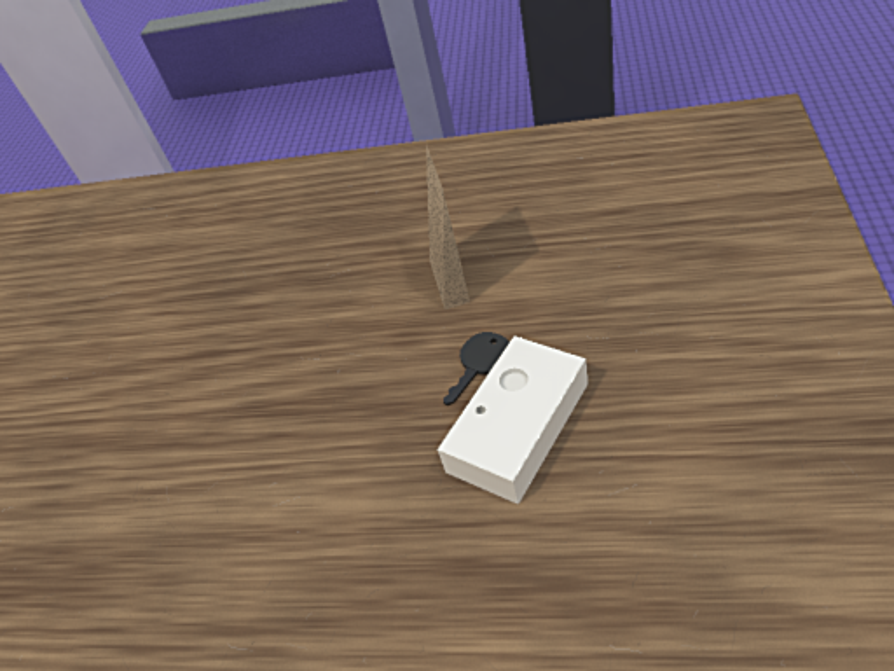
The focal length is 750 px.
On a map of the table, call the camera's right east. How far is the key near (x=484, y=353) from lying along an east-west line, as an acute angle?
54°
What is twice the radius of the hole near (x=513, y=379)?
15 mm
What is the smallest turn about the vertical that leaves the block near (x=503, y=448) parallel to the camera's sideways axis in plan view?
58°
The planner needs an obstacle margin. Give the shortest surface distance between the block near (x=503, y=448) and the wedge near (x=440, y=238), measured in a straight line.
57 mm
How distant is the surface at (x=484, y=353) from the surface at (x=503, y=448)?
78 mm
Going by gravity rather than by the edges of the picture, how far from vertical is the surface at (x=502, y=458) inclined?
90°
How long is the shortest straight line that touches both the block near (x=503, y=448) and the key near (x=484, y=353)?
5 mm
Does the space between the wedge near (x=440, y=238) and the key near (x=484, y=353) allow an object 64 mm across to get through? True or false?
False
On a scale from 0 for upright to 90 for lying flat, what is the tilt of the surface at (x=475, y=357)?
89°
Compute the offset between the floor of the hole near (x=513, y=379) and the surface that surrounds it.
4 mm
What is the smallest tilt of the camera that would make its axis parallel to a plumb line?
43°
